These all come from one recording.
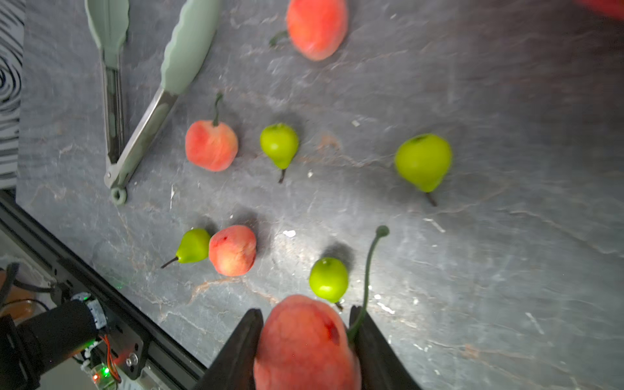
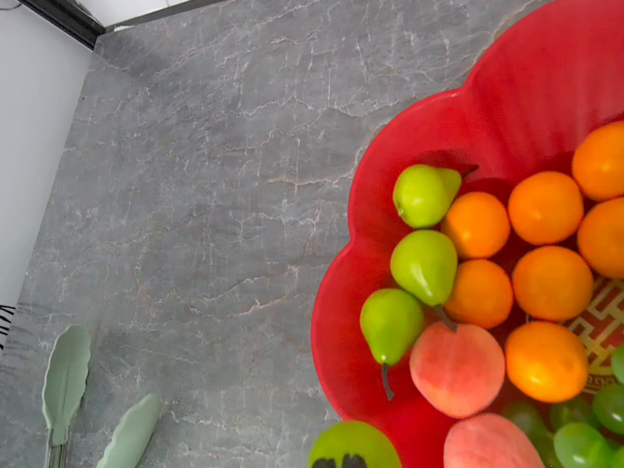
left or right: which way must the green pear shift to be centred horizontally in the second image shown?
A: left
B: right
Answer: A: left
